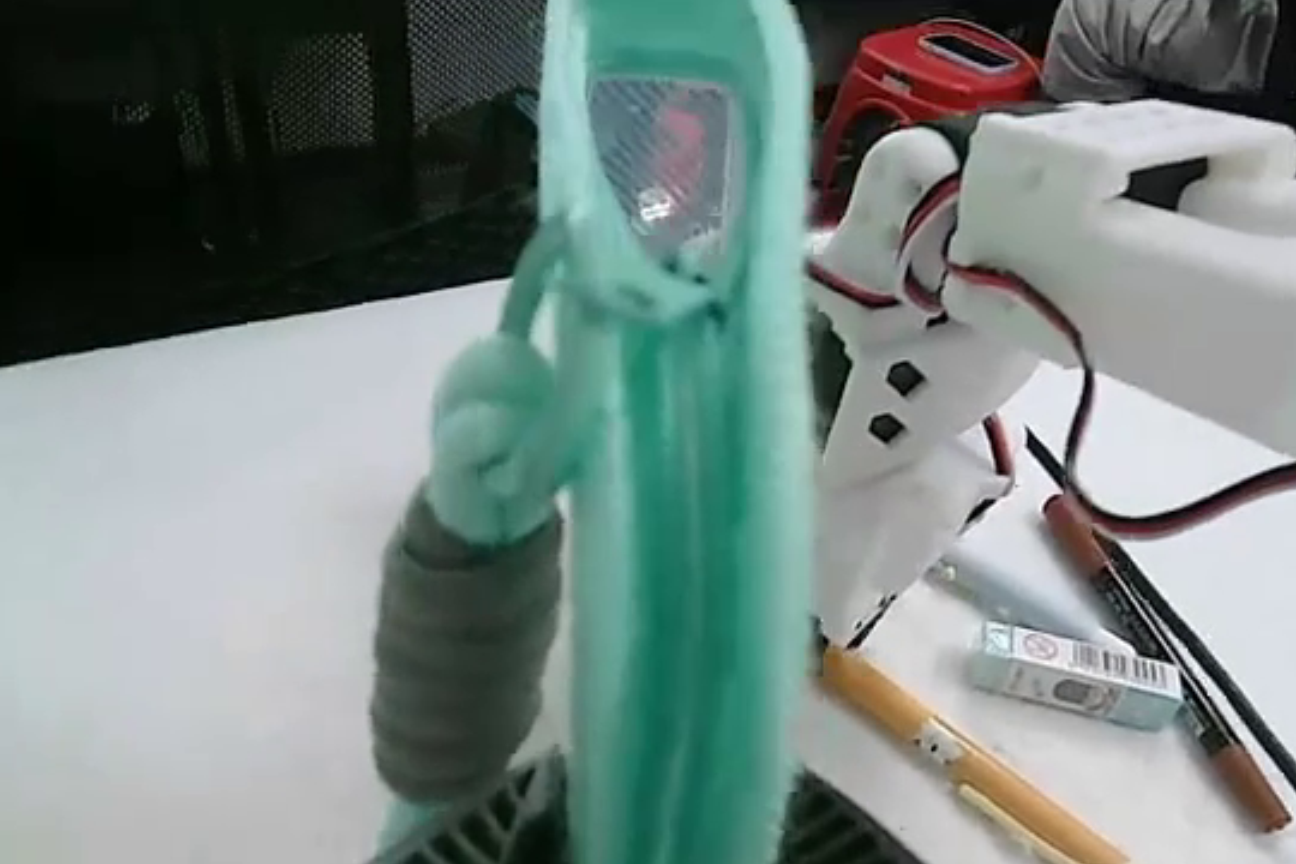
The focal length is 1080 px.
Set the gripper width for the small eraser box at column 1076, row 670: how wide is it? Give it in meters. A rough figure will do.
0.02 meters or so.
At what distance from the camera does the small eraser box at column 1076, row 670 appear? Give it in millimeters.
Looks like 333 millimeters.
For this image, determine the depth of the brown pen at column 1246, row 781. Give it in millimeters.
Close to 315 millimeters.
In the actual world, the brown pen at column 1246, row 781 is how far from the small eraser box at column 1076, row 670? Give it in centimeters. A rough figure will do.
Close to 5 centimeters.
